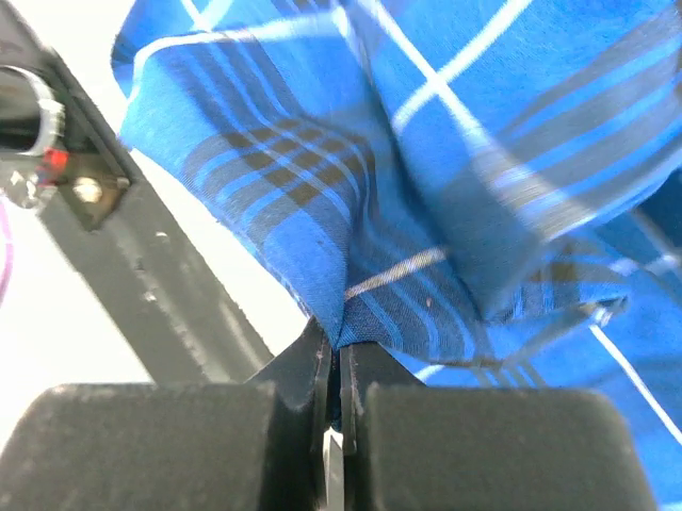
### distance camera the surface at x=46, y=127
It's roughly 0.316 metres from the lens.

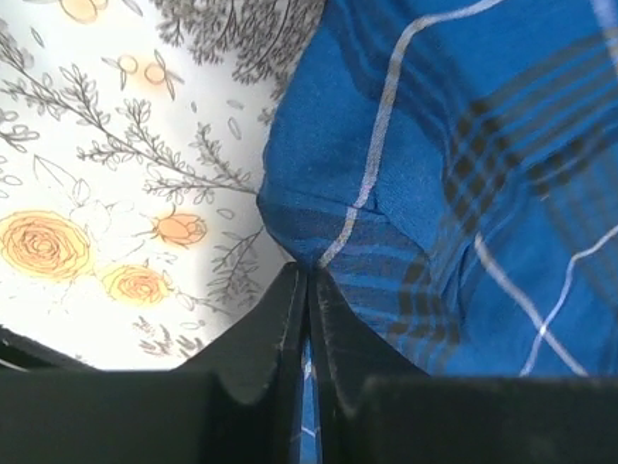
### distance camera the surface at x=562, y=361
It's roughly 0.255 metres from the lens.

